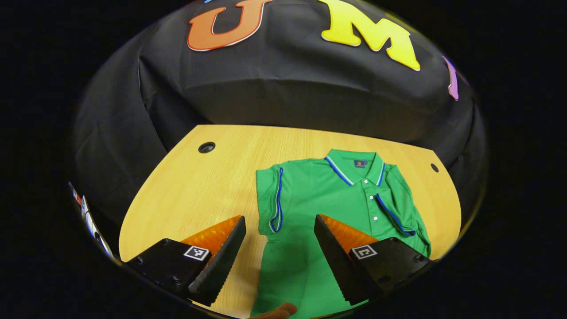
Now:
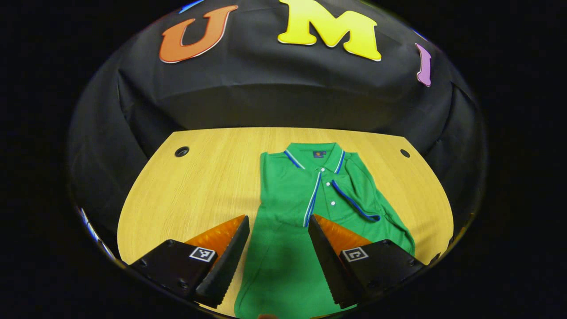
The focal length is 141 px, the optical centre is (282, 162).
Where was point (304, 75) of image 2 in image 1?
[348, 76]
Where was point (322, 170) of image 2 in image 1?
[365, 182]
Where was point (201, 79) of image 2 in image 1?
[235, 70]
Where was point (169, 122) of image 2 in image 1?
[194, 114]
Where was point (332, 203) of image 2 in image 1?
[375, 218]
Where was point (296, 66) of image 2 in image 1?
[341, 66]
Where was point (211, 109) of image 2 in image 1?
[244, 103]
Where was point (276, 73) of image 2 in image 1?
[320, 71]
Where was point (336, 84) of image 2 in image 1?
[379, 90]
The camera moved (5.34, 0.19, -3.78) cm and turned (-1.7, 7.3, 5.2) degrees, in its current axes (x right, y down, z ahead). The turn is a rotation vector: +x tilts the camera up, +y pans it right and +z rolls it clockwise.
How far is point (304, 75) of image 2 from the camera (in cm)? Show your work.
Same point in image 1: (348, 76)
Lens distortion: too large to triangulate
Depth ≈ 33.1 cm
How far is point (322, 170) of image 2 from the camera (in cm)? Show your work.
Same point in image 1: (365, 182)
Lens distortion: too large to triangulate
Depth ≈ 35.1 cm
